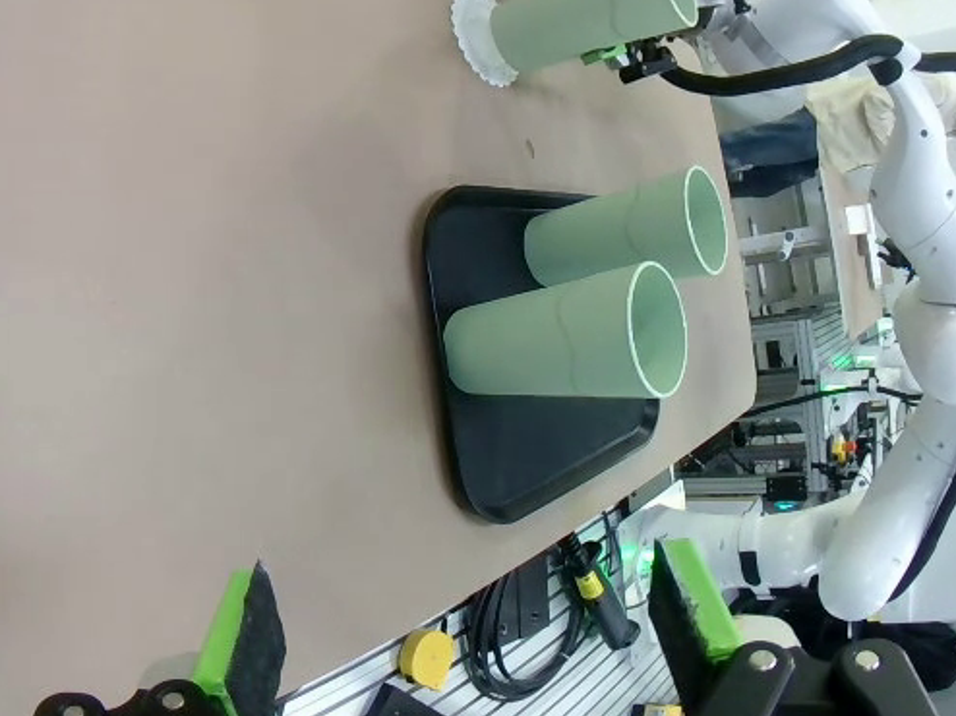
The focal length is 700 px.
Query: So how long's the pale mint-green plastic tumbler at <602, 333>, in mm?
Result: 169
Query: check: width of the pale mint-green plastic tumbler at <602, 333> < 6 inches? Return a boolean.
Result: True
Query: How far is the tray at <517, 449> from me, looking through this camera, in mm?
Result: 565
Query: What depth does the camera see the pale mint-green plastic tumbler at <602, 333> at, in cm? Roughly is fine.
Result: 41
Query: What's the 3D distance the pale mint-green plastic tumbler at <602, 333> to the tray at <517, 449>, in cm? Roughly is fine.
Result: 19
